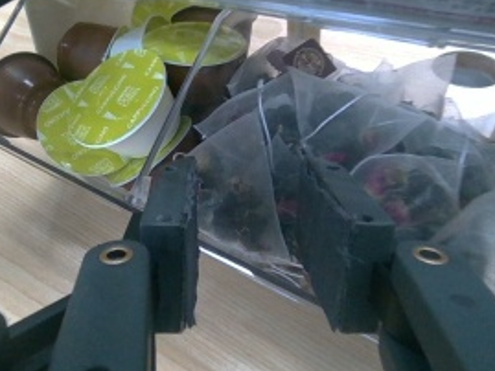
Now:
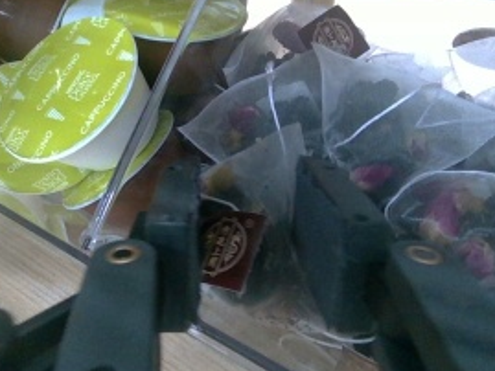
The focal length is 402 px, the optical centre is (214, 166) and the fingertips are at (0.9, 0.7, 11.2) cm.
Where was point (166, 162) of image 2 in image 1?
[185, 152]
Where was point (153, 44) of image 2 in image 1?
[177, 68]
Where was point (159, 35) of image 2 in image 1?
[181, 61]
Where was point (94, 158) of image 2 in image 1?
[135, 146]
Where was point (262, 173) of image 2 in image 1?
[252, 156]
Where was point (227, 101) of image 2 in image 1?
[230, 108]
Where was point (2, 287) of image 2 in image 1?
[59, 253]
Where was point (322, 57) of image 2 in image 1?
[296, 78]
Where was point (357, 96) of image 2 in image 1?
[325, 104]
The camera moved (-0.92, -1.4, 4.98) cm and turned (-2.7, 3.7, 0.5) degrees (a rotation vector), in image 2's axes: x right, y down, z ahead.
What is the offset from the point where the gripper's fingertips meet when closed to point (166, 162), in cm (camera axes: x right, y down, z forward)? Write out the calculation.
Same point in image 1: (185, 152)
Lens distortion: small
With the camera's turn undone = (185, 152) rotated by (2.7, -3.7, -0.5) degrees = (158, 133)
Shift in y = 133 - 162 = -29 px
Pixels from centre = 133 - 166 = -33 px
Depth = (focal length × move down - pixels from centre × move ahead) / shift = (402 × (-1.4) - (-33) × 4.98) / (-29) = (-562.8 - (-164.34)) / (-29) = -398.46 / (-29) = 13.7 cm
Right of the camera = (x - centre x) × depth / focal length = (166 - 214) × 13.7 / 402 = -1.6 cm
Down from the camera = (y - centre y) × depth / focal length = (162 - 166) × 13.7 / 402 = -0.1 cm
From the fingertips = (right, down, depth) - fingertips = (-1.6, -0.1, 13.7) - (0.9, 0.7, 11.2) = (-2.5, -0.8, 2.5) cm
Between the fingers? no
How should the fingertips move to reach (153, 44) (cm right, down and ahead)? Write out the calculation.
Same point in image 1: (177, 68)
Lens distortion: small
With the camera's turn undone = (177, 68) rotated by (2.7, -3.7, -0.5) degrees = (149, 47)
Shift in x = 149 - 153 = -4 px, too small to triangulate
Depth ≈ 13.1 cm
Right of the camera = (x - centre x) × depth / focal length = (153 - 214) × 13.1 / 402 = -2.0 cm
Down from the camera = (y - centre y) × depth / focal length = (44 - 166) × 13.1 / 402 = -4.0 cm
From the fingertips = (right, down, depth) - fingertips = (-2.0, -4.0, 13.1) - (0.9, 0.7, 11.2) = (-2.9, -4.7, 1.9) cm
Between the fingers? no
